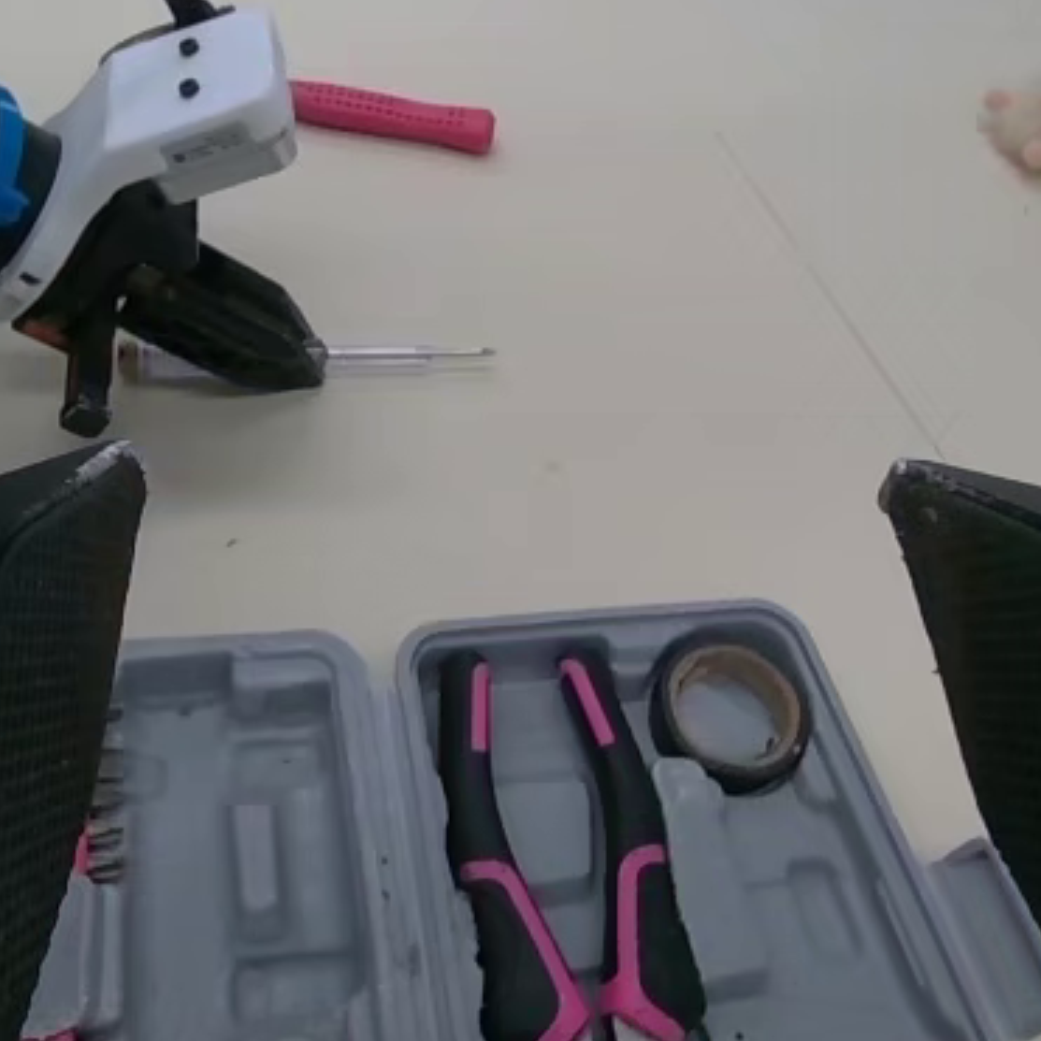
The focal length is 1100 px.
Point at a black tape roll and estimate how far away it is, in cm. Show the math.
Pixel: (697, 660)
Edges: (657, 673), (800, 756)
Apparent span = √((800 − 657)² + (756 − 673)²) = 165 px
Physical span ≈ 4.2 cm
Distance = focal length × physical span / apparent span = 1100 × 4.2 / 165 = 28.0 cm
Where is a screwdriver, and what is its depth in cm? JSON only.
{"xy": [141, 360], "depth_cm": 37.6}
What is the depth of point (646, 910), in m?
0.249
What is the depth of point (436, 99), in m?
0.528
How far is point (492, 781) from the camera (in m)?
0.270
